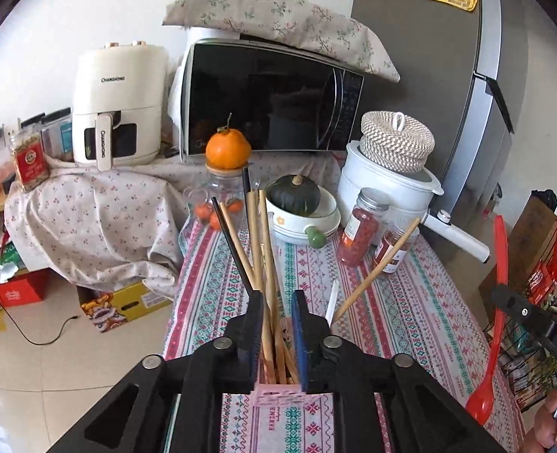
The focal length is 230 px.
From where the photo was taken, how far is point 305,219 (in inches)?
16.46

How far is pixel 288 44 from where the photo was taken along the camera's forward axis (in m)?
0.393

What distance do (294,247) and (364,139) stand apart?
0.262 metres

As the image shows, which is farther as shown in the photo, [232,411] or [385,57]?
[385,57]

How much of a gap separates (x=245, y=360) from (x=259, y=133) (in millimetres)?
521

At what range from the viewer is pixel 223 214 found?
0.203 metres

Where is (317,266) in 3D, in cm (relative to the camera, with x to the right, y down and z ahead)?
(7.5, 7.5, 43.3)

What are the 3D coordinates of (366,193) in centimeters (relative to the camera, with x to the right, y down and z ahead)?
(15.0, -5.7, 37.9)

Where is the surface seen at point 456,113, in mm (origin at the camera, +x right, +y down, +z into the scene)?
(506, -332, 463)

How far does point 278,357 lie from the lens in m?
0.200

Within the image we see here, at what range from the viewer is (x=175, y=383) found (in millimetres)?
58

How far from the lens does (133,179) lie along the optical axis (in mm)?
435

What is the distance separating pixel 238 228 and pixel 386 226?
298mm

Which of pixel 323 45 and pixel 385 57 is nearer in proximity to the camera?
pixel 323 45

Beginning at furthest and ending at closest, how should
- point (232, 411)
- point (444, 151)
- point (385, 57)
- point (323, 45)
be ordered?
point (444, 151) > point (385, 57) > point (323, 45) > point (232, 411)

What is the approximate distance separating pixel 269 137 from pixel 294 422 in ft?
1.825

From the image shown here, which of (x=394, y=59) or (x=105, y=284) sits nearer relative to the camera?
(x=105, y=284)

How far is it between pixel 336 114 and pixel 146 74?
0.485m

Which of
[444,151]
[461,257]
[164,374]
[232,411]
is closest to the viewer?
[164,374]

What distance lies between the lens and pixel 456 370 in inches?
10.05

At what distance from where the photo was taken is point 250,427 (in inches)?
7.48

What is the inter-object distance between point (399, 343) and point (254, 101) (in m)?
0.548

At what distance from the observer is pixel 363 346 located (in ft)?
0.993
